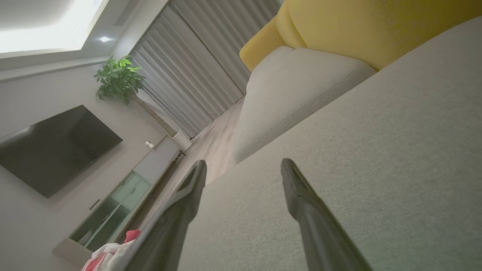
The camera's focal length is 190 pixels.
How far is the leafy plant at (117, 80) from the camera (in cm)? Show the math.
Real size: about 81.7 cm
Edge pixels: (100, 99), (133, 65)
Apparent size = sqrt((133 - 100)^2 + (99 - 65)^2) = 47 px
Distance from the camera = focal length * real size / apparent size = 190 * 81.7 / 47 = 330.3 cm
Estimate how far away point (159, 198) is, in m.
2.439
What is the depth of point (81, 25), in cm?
258.4
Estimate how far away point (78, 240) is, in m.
1.652
